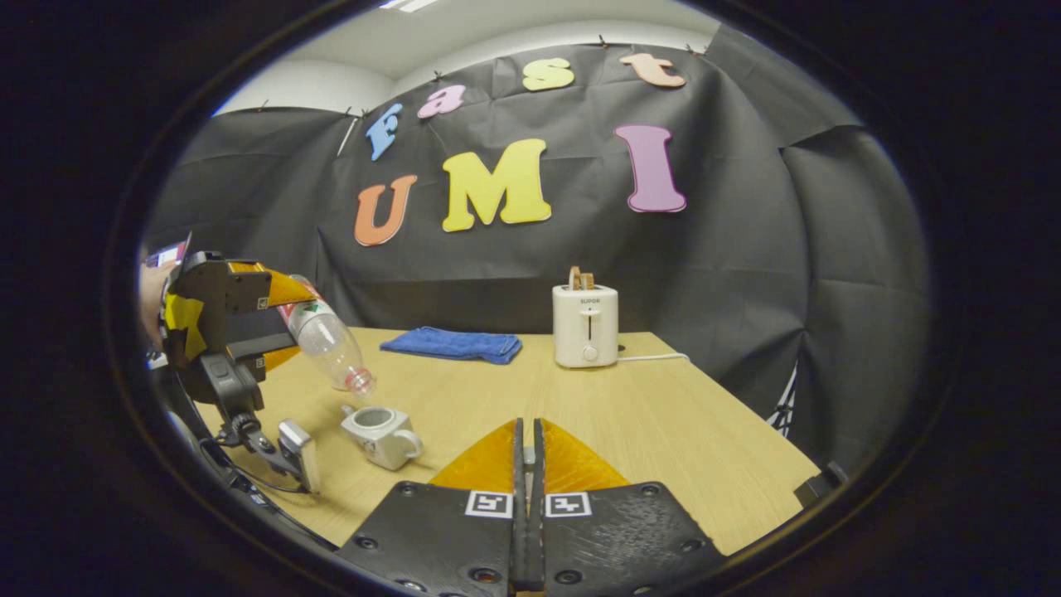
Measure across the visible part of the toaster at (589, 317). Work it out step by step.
Physical size ≈ 12.6 cm
Edges: (552, 317), (618, 317)
Apparent size = 618 − 552 = 66 px
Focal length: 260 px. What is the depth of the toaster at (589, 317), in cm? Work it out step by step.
Depth = focal length × physical size ÷ apparent size = 260 × 12.6 ÷ 66 = 49.6 cm
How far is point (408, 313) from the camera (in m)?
0.848
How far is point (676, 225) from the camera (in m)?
0.579
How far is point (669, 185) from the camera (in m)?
0.545
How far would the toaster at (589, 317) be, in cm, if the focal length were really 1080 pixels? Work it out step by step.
Depth = focal length × physical size ÷ apparent size = 1080 × 12.6 ÷ 66 = 206.2 cm
